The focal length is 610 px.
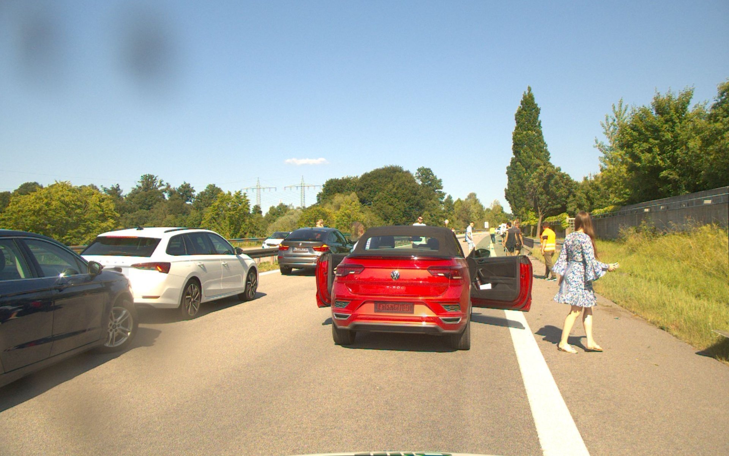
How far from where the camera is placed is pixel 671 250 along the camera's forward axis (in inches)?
824

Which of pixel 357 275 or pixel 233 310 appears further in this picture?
pixel 233 310

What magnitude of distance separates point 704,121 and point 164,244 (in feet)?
63.4

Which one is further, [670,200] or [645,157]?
[645,157]

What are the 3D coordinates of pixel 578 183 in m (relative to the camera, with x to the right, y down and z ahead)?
(17.81, -3.36, 52.64)

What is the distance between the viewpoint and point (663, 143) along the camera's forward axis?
28.4 metres

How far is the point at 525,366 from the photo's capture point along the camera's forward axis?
22.4ft

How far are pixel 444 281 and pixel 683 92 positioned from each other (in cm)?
2553

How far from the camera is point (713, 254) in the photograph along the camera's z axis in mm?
16920

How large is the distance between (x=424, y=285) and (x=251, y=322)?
3799 mm

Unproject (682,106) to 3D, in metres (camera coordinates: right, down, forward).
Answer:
(14.28, -5.13, 28.05)

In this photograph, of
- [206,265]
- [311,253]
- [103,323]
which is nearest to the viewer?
[103,323]

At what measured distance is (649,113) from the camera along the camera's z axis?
2868 centimetres

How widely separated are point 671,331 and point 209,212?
7173 centimetres

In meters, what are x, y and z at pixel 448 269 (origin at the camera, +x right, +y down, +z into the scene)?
(0.93, 0.52, 7.29)

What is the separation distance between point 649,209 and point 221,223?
56.9m

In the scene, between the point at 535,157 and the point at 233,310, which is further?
the point at 535,157

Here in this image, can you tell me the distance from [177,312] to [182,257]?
84cm

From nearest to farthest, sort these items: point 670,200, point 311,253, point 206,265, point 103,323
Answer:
point 103,323 < point 206,265 < point 311,253 < point 670,200

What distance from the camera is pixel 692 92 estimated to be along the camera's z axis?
2800cm

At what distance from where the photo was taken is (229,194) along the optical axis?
75598mm

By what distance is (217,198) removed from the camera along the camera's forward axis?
247 feet

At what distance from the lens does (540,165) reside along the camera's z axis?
2121 inches
